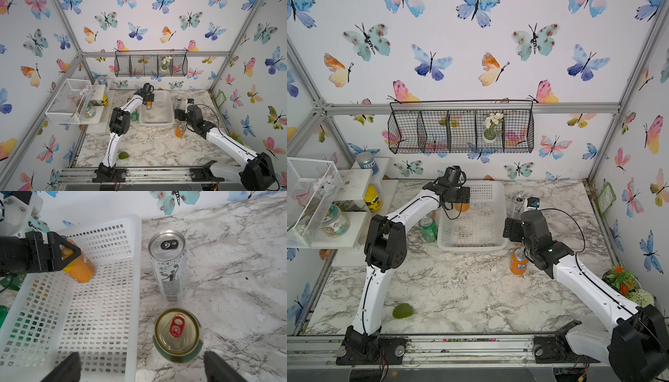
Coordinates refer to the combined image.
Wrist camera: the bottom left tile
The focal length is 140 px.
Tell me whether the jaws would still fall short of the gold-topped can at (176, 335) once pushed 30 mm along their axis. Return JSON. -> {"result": true}
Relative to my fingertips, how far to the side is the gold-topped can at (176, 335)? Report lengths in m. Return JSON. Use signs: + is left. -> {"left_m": -0.044}
